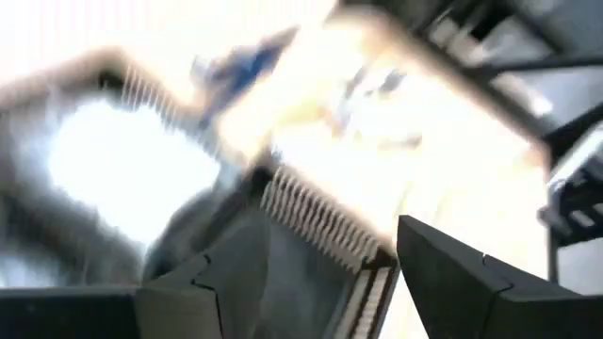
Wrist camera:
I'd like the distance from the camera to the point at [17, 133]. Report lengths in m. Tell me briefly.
Around 0.197m.
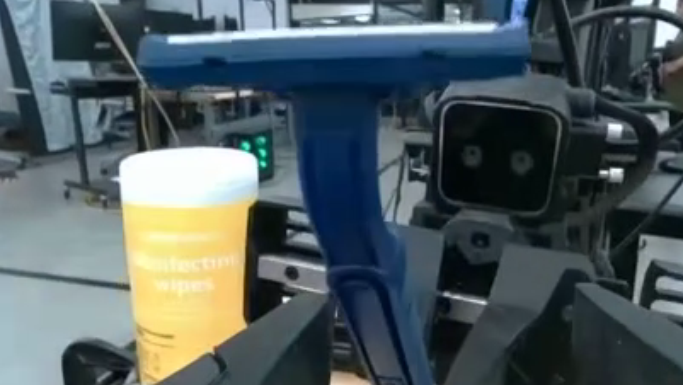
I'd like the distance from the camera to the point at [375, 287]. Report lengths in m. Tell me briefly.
Around 0.093m.
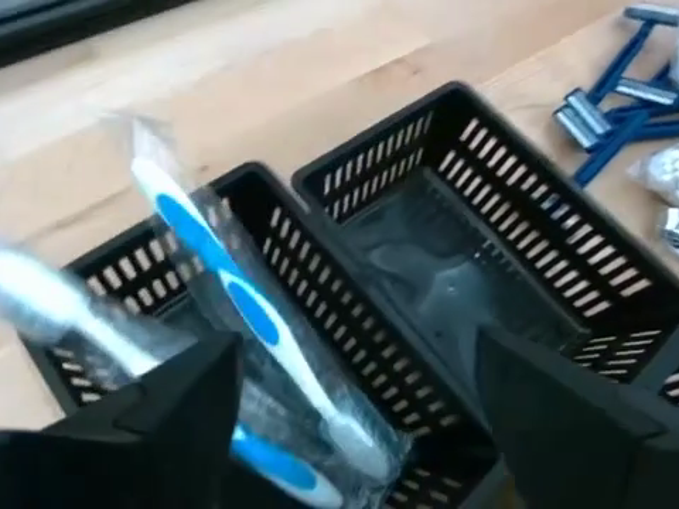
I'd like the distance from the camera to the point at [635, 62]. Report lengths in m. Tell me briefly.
Around 0.358m.
